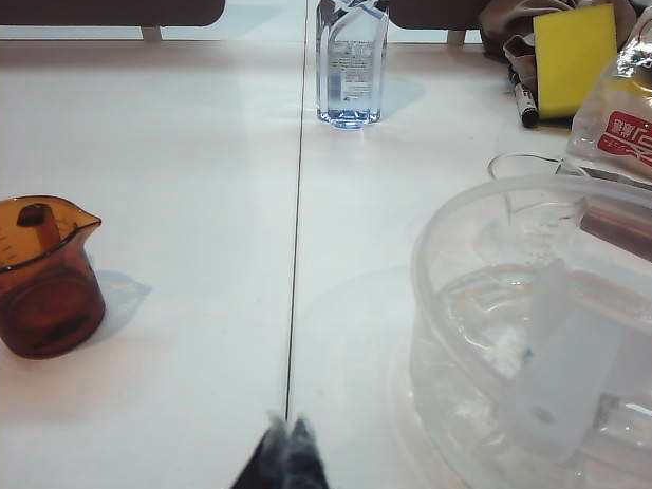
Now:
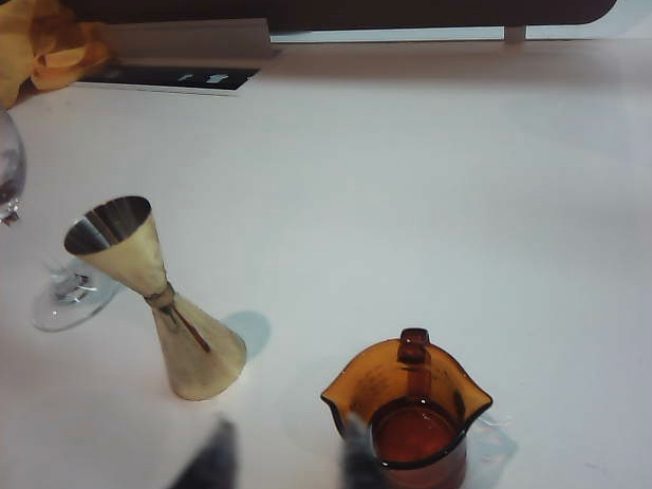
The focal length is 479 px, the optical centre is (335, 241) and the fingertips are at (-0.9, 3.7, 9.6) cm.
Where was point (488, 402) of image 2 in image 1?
[97, 221]
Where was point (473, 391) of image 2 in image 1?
[86, 217]
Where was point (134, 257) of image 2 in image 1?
out of view
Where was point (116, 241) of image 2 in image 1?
out of view
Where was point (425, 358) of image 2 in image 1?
[47, 213]
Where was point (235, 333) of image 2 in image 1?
out of view
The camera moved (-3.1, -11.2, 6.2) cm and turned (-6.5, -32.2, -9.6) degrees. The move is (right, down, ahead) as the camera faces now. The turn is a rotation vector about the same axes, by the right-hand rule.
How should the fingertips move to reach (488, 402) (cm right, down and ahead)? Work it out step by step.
Match in image 1: (97, 221)
Lens distortion: small
Corrected for the turn = (97, 221) rotated by (6.5, 32.2, 9.6) degrees = (392, 155)
Parallax in y = 155 - 402 = -247 px
Pixels from centre = 155 - 241 = -86 px
Depth = (focal length * move down - pixels from centre * move ahead) / parallax = (479 * (-11.2) - (-86) * 6.2) / (-247) = (-5364.8 - (-533.2)) / (-247) = -4831.6 / (-247) = 19.6 cm
Right of the camera = (x - centre x) * depth / focal length = (488 - 335) * 19.6 / 479 = 6.3 cm
Down from the camera = (y - centre y) * depth / focal length = (402 - 241) * 19.6 / 479 = 6.6 cm
Offset = (right, down, depth) - fingertips = (6.3, 6.6, 19.6) - (-0.9, 3.7, 9.6) = (7.2, 2.9, 10.0) cm
Would the fingertips close on that exact spot? no
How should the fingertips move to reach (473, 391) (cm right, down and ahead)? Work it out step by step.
Match in image 1: (86, 217)
Lens distortion: small
Corrected for the turn = (86, 217) rotated by (6.5, 32.2, 9.6) degrees = (383, 151)
Parallax in y = 151 - 391 = -240 px
Pixels from centre = 151 - 241 = -90 px
Depth = (focal length * move down - pixels from centre * move ahead) / parallax = (479 * (-11.2) - (-90) * 6.2) / (-240) = (-5364.8 - (-558)) / (-240) = -4806.8 / (-240) = 20.0 cm
Right of the camera = (x - centre x) * depth / focal length = (473 - 335) * 20.0 / 479 = 5.8 cm
Down from the camera = (y - centre y) * depth / focal length = (391 - 241) * 20.0 / 479 = 6.3 cm
Offset = (right, down, depth) - fingertips = (5.8, 6.3, 20.0) - (-0.9, 3.7, 9.6) = (6.7, 2.6, 10.4) cm
Would the fingertips close on that exact spot? no
